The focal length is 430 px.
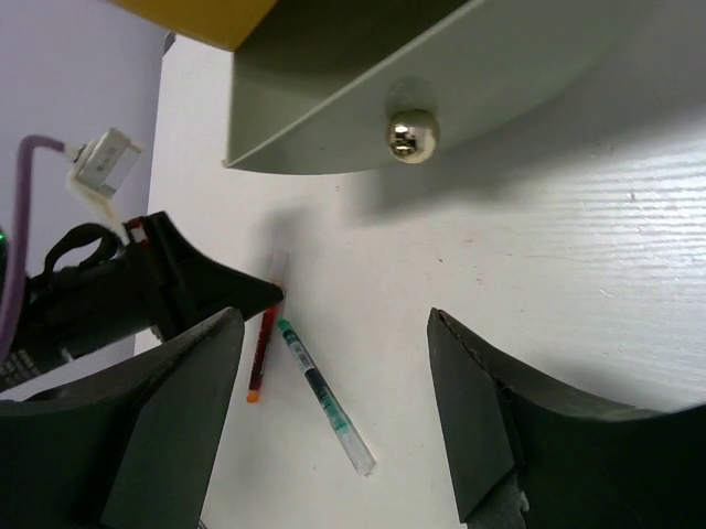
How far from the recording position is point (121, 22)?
77.7cm

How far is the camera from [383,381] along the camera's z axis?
26.7cm

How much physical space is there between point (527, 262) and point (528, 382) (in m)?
0.127

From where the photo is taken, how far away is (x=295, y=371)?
346 millimetres

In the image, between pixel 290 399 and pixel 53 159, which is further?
pixel 53 159

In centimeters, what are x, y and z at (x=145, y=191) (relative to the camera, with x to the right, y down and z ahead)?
(-39.0, -15.0, 80.3)

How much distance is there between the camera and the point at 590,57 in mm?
149

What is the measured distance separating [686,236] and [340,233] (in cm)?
20.9

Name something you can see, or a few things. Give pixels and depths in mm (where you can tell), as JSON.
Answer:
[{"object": "clear pen", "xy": [327, 410]}, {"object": "pulled-out pale green drawer", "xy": [364, 99], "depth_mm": 169}]

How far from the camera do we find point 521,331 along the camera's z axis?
0.199 metres

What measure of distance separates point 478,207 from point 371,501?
0.618ft

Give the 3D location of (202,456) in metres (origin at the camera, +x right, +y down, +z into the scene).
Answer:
(-0.039, 0.048, 0.111)

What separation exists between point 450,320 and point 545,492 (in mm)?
71

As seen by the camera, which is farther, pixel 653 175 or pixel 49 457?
pixel 653 175

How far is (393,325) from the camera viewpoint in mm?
265

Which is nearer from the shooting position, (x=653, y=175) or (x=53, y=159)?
(x=653, y=175)

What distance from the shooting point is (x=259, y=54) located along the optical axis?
25.2cm

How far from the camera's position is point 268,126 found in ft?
0.816
